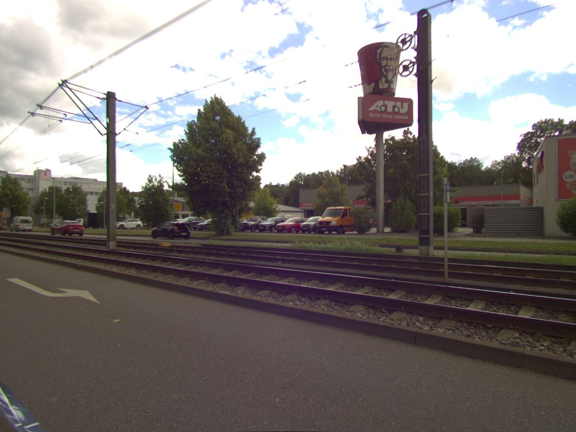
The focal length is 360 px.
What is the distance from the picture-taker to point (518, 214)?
27.1 m

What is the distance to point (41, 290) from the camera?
7911mm

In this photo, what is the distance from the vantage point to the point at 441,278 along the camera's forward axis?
23.9 ft

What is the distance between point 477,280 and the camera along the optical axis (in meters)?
7.83

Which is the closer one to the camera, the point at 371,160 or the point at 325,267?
the point at 325,267

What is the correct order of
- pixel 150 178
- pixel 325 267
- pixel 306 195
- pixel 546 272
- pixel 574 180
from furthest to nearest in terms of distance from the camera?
1. pixel 306 195
2. pixel 150 178
3. pixel 574 180
4. pixel 325 267
5. pixel 546 272

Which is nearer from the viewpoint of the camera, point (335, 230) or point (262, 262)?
point (262, 262)

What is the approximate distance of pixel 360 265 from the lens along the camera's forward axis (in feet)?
36.2

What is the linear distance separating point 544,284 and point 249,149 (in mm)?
26439

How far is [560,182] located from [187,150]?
27.0 m

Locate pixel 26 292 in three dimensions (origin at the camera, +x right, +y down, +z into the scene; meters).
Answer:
(-5.61, 1.59, 7.70)

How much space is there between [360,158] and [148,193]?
3259cm

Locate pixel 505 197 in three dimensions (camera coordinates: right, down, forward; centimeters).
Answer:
(3416, -283, 5643)

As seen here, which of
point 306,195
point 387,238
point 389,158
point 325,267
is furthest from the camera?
point 306,195

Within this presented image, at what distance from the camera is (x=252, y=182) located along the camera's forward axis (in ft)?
102

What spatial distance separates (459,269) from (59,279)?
10406 mm

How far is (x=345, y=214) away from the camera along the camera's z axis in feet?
96.0

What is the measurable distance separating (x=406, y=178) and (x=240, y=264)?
80.0 ft

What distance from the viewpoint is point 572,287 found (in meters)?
6.62

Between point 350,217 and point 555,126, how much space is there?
5975 centimetres

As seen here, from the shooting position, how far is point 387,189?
100 ft

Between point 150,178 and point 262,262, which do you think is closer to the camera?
point 262,262

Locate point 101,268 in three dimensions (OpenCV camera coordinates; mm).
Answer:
(-5128, 1411, 9863)
